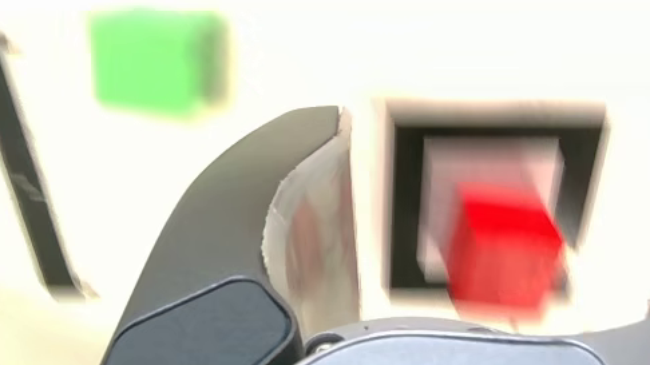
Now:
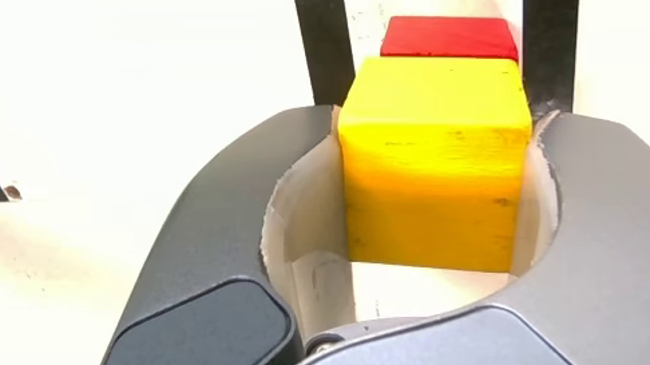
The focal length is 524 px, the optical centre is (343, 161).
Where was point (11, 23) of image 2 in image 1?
[133, 158]
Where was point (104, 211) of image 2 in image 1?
hidden
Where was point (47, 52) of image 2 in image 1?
[160, 183]
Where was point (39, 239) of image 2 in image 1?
[101, 331]
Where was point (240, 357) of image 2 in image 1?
on the gripper
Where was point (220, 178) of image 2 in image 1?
on the gripper
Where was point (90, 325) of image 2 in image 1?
out of view
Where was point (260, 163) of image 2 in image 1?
on the gripper
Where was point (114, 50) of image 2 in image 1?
hidden
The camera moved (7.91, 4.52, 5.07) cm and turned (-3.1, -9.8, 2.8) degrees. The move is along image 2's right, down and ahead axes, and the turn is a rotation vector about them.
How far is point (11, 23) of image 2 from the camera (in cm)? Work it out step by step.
Match in image 1: (133, 158)
Lens distortion: small
Without the rotation = (133, 158) rotated by (3.1, 9.8, -2.8) degrees = (230, 138)
Disparity in x = 230 - 11 = 219 px
Pixels from centre = 230 - 343 = -113 px
Depth = (focal length * move right - pixels from centre * move ahead) / disparity = (524 * 7.91 - (-113) * 5.07) / 219 = (4144.84 - (-572.91)) / 219 = 4717.75 / 219 = 21.5 cm
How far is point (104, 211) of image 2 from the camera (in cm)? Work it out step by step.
Match in image 1: hidden, so can't triangulate
Depth by eye ≈ 25.8 cm
